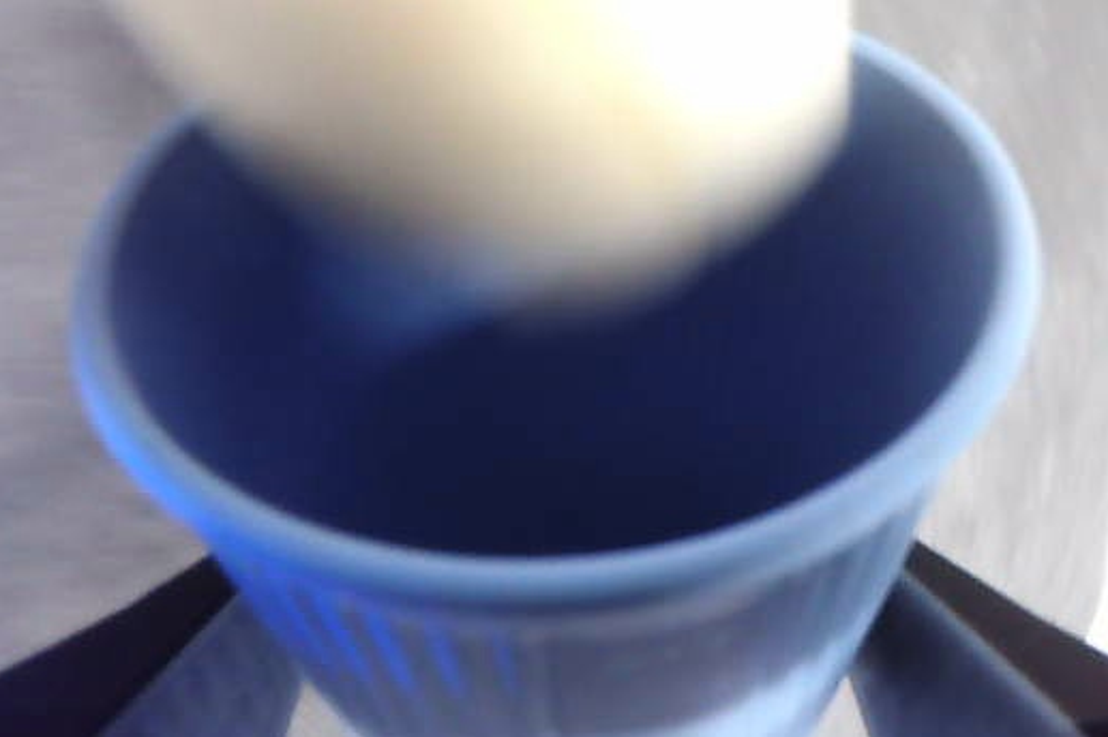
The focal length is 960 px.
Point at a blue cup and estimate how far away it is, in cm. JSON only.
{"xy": [607, 540], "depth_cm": 15.2}
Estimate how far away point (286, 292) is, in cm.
10.4
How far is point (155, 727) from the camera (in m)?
0.086
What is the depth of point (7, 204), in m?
0.162
